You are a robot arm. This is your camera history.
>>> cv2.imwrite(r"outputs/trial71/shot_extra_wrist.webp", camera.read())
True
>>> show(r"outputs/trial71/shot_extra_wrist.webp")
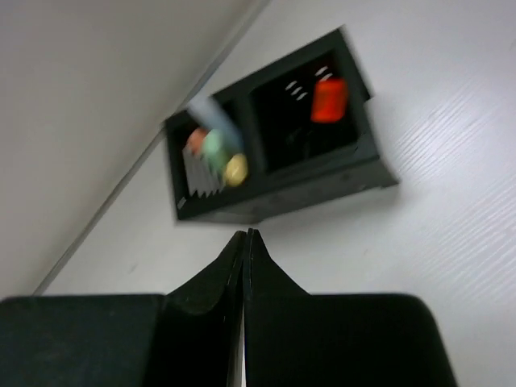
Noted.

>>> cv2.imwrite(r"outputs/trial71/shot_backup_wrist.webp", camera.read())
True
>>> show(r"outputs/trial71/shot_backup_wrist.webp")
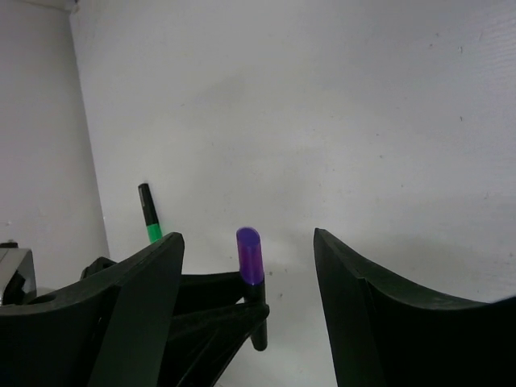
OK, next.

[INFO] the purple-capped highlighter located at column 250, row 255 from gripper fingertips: 6.4 cm.
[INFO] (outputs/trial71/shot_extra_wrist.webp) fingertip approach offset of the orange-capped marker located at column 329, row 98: 15.4 cm.
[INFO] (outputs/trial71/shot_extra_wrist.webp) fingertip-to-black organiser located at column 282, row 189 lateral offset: Right 2.4 cm.
